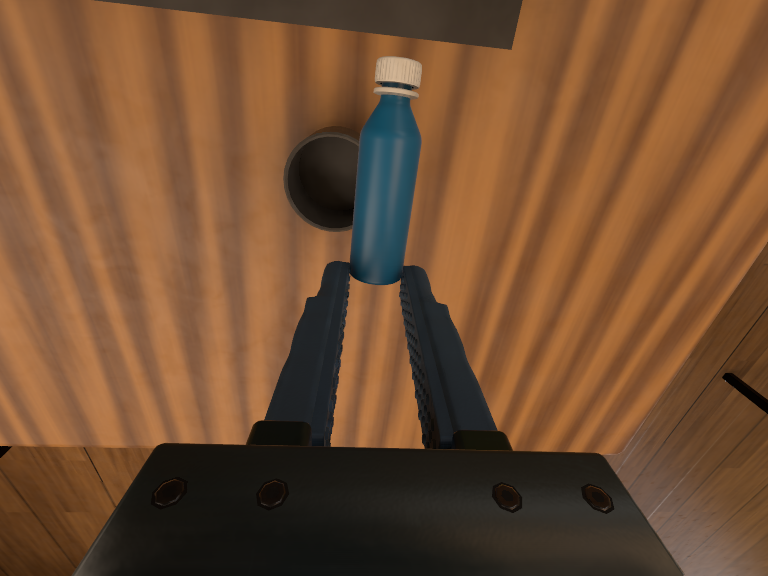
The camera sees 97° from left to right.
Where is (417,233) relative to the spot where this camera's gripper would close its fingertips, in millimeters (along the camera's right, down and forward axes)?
(36, -47, 155)

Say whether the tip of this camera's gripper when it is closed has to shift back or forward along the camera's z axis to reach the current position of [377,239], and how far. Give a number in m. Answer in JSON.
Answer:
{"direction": "back", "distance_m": 0.022}

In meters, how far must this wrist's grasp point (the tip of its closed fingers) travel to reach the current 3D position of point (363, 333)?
0.218

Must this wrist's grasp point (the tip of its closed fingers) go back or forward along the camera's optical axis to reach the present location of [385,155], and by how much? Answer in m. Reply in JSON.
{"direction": "back", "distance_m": 0.036}

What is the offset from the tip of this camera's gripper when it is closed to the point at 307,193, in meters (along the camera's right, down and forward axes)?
(-0.063, -0.078, 0.128)

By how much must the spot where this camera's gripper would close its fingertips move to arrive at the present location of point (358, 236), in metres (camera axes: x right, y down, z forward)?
(-0.007, -0.018, -0.019)

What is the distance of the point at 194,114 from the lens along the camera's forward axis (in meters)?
0.265

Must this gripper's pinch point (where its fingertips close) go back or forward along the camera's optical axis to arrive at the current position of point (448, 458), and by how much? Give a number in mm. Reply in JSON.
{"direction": "back", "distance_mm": 108}

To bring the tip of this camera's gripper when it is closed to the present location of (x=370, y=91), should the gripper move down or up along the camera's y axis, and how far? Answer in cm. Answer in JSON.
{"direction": "up", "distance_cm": 14.8}

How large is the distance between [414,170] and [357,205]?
0.092 feet

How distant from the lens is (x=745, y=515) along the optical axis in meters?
2.140

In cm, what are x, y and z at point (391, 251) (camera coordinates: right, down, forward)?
(0.3, -1.6, 14.9)

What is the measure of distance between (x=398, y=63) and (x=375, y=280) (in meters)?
0.084

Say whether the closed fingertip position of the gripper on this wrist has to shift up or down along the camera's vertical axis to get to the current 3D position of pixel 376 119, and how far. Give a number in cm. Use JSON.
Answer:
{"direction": "up", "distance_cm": 6.1}

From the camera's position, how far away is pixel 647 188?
311 mm

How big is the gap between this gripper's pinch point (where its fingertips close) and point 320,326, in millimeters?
62

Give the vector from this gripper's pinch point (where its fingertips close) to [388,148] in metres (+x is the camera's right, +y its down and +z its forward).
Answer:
(0.006, -0.050, -0.037)

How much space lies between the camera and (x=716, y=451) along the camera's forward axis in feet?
5.855

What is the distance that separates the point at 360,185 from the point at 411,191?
0.022m

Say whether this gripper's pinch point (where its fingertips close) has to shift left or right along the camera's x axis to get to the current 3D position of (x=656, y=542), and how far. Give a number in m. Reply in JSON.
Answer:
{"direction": "right", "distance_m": 0.045}
